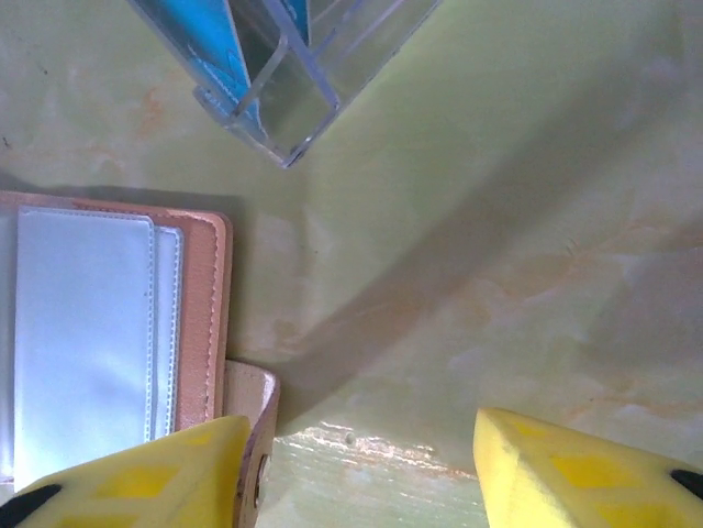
What lateral direction should the gripper take to approach the cased card at pixel (236, 55)?
A) right B) left
Answer: B
which direction does the holder at pixel (99, 330) need to be dragged to reach the cased card at pixel (236, 55), right or left?
A) right B) left
Answer: A
What is the depth of the cased card at pixel (236, 55) relative to the holder at pixel (99, 330), as seen from the camera: farther or closer?
A) farther B) closer
Answer: B
The holder at pixel (99, 330) doesn't move. Which direction in the frame, up or down, does the cased card at pixel (236, 55) have to travel to reach it?
A) up B) down
Answer: B
